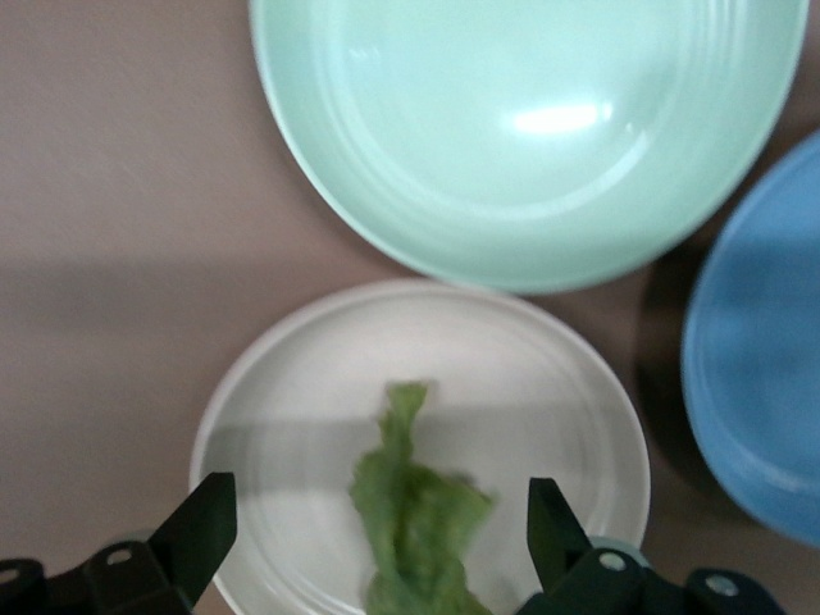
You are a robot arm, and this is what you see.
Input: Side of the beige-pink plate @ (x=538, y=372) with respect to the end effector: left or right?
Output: I'm going with right.
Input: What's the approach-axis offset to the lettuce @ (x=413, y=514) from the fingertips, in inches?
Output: About 1.5 in along the axis.
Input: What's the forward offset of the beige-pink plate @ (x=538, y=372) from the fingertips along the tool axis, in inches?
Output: I'd say 2.1 in.
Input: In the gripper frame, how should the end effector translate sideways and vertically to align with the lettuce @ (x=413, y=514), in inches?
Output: It's 0.4 in to the right and 1.0 in down in the gripper's frame.
